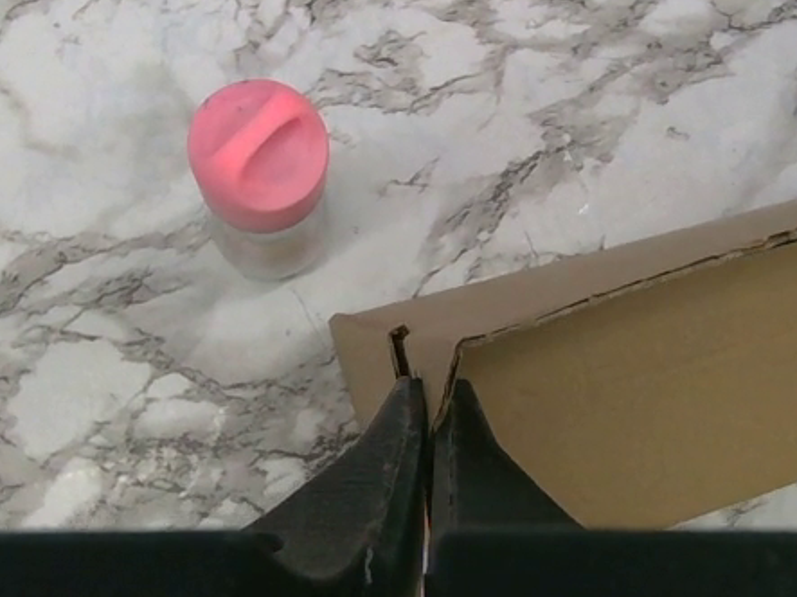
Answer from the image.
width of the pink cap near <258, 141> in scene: 4.0 centimeters
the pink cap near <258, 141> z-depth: 22.2 centimeters
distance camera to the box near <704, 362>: 18.5 centimeters
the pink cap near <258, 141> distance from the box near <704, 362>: 13.6 centimeters
